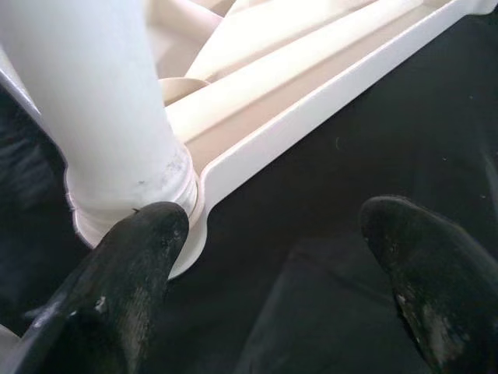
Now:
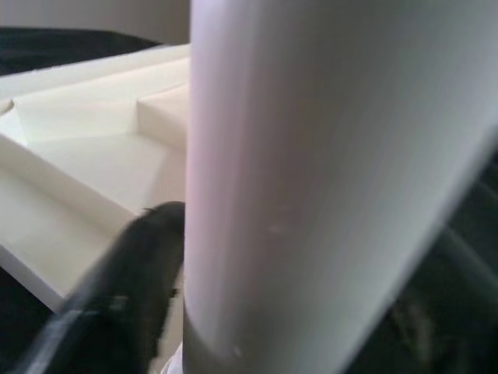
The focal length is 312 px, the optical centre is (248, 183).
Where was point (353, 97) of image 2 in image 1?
out of view
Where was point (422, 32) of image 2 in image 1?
out of view
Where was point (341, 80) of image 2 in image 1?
out of view
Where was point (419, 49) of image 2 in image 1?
out of view
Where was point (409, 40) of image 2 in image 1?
out of view
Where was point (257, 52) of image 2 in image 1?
out of view
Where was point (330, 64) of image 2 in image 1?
out of view
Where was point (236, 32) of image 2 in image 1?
out of view
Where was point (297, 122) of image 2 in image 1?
out of view
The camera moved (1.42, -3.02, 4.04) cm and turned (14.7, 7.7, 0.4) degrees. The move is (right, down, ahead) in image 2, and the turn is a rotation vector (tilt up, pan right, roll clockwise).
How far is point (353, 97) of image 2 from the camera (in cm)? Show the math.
Same point in image 1: out of view, so can't triangulate
Estimated depth ≈ 4.3 cm
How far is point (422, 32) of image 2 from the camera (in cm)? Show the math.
Same point in image 1: out of view, so can't triangulate
Estimated depth ≈ 4.0 cm
